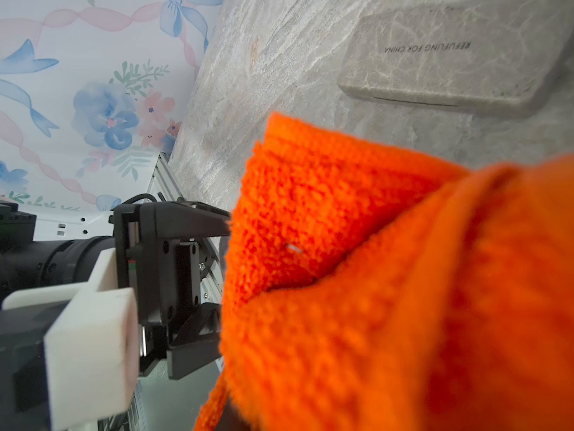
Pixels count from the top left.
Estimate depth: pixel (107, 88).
20.8 inches
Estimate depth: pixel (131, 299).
3.6 inches
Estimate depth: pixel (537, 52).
6.7 inches
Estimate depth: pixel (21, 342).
2.5 inches
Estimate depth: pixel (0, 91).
16.8 inches
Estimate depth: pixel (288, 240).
2.6 inches
